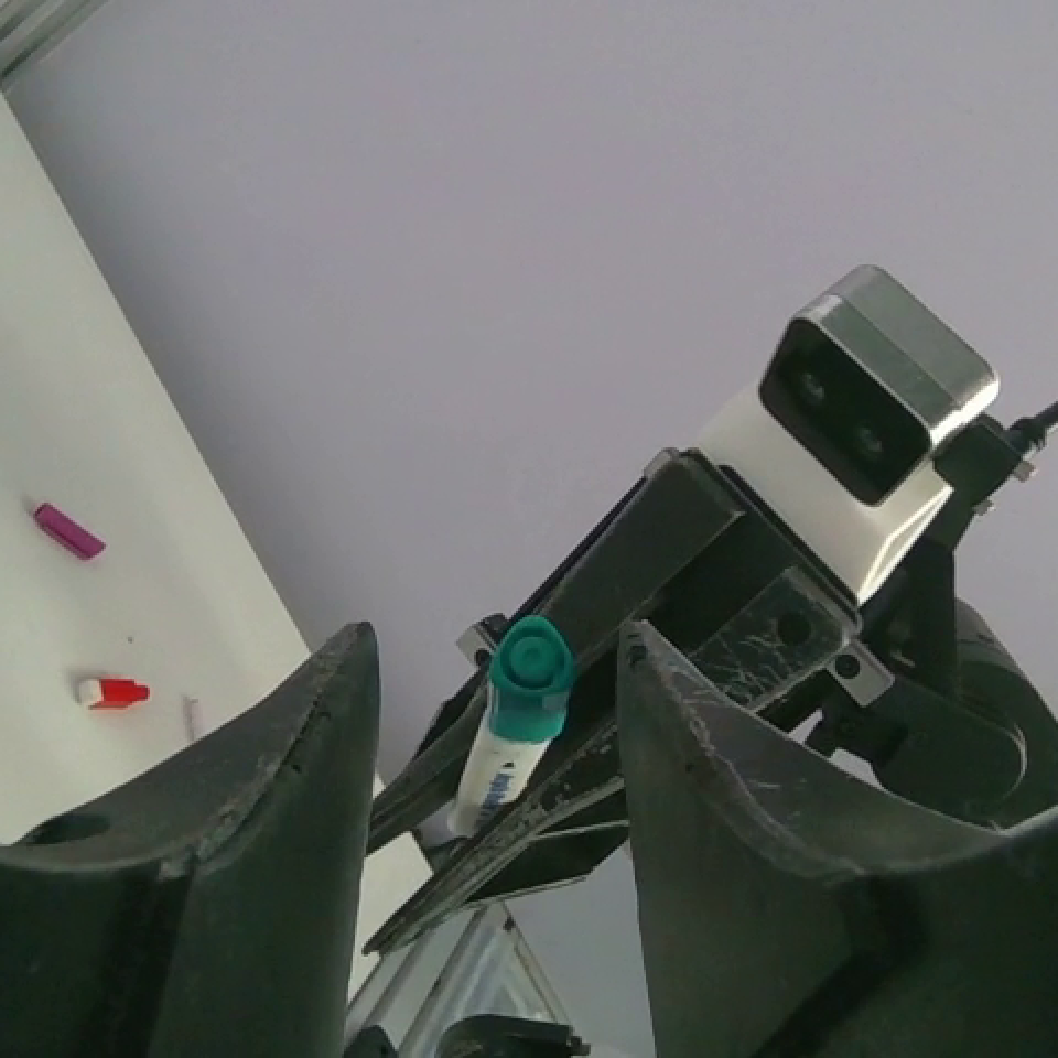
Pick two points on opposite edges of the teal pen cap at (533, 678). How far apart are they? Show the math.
Actual span: about 1.3 cm
Edge pixels: (489, 677), (573, 680)
Apparent span = sqrt((573 - 489)^2 + (680 - 677)^2) = 84 px
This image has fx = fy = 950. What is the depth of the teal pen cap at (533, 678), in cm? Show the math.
Depth = focal length * actual span / apparent span = 950 * 1.3 / 84 = 14.7 cm
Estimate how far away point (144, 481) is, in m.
0.627
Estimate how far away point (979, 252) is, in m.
0.612
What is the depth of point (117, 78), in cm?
73.5
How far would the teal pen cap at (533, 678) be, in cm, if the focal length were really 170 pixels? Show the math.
Depth = focal length * actual span / apparent span = 170 * 1.3 / 84 = 2.6 cm
